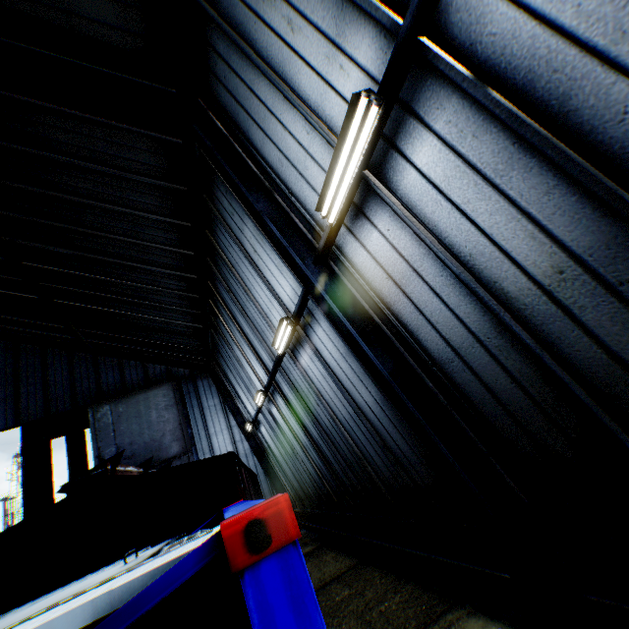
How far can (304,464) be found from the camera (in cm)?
1290

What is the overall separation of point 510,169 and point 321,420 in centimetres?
791

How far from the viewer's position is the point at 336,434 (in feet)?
28.8

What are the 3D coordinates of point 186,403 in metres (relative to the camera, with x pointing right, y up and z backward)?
(-7.75, -5.37, -19.00)

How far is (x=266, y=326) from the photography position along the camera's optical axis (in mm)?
9664

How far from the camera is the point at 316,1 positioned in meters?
3.70

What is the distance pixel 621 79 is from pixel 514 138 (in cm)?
70

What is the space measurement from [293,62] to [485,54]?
2781 mm

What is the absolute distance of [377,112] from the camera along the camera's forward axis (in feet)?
10.7

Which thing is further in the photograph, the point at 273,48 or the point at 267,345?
the point at 267,345

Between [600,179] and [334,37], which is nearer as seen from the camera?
[600,179]

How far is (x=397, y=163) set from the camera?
374 centimetres

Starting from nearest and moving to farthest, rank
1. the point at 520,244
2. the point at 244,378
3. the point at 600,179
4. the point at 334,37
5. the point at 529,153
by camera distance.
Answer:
the point at 600,179
the point at 529,153
the point at 520,244
the point at 334,37
the point at 244,378

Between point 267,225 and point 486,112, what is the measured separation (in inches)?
147

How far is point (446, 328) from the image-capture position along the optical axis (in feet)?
13.7

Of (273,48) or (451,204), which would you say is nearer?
(451,204)

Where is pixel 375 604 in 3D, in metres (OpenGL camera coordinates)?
(1.30, -6.14, -6.64)

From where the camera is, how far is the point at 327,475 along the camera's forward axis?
1097cm

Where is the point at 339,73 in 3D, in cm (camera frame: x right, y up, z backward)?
(31, 296, -386)

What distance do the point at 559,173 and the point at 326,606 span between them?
9.69 m

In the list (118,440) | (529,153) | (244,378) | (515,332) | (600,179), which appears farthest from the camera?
(118,440)

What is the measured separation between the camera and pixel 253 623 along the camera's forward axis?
0.89m

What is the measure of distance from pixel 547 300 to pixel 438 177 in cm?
167
